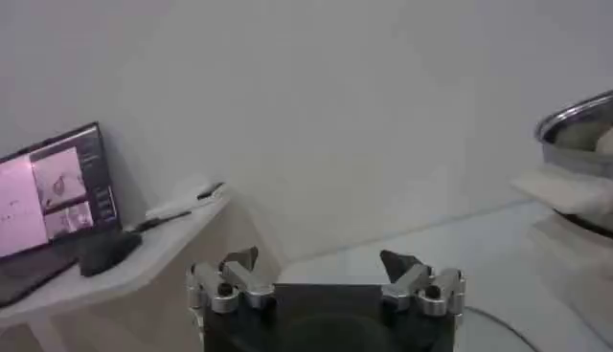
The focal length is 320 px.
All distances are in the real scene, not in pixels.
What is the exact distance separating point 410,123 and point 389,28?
0.593ft

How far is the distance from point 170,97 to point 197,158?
14.2 cm

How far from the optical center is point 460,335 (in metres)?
0.393

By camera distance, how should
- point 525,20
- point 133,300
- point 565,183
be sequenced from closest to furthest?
point 565,183, point 525,20, point 133,300

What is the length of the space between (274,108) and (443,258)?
16.90 inches

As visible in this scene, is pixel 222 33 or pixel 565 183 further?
pixel 222 33

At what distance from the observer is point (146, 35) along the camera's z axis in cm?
64.4

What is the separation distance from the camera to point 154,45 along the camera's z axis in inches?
25.47

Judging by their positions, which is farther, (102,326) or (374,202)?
(102,326)

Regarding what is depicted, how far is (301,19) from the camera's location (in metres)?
0.591

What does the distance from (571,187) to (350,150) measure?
1.357 ft

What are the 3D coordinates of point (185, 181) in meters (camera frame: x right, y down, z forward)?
(-0.273, 0.011, 0.724)

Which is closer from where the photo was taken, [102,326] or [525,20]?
[525,20]

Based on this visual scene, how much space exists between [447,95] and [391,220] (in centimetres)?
27.6

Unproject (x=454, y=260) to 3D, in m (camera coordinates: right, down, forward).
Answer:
(0.257, 0.144, 0.538)

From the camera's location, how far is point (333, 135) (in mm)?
646

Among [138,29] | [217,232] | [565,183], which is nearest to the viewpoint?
[565,183]

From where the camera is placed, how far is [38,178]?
723mm

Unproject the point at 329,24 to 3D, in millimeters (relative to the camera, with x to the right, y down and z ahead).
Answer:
(46, -283, 586)

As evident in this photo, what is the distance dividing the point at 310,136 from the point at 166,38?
35.5 centimetres

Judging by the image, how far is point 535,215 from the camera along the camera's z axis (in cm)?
57.1

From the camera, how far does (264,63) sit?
0.625 metres

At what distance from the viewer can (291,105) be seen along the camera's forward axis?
641mm
